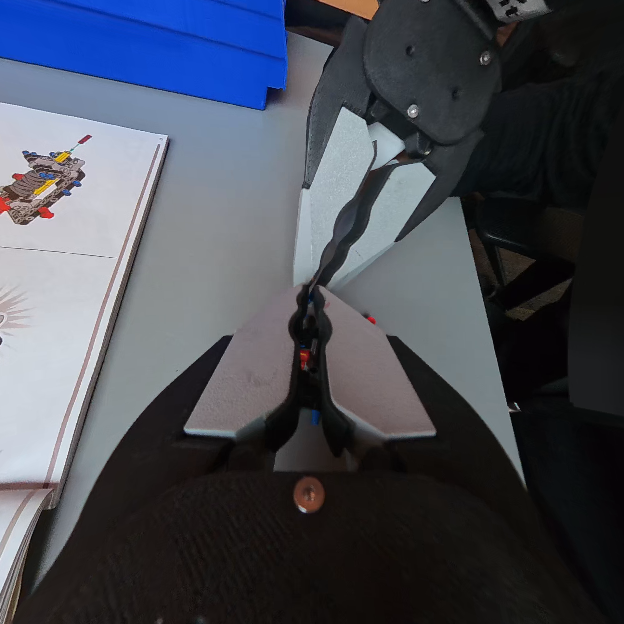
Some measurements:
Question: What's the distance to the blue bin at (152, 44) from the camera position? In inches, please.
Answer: 8.9in.

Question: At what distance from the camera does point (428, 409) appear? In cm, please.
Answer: 7.0cm or so.

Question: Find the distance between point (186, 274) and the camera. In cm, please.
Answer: Roughly 19.0cm.

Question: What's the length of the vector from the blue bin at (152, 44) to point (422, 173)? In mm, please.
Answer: About 265mm.

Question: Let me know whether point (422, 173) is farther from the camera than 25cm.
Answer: no

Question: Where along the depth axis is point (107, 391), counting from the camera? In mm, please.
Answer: Around 150mm.

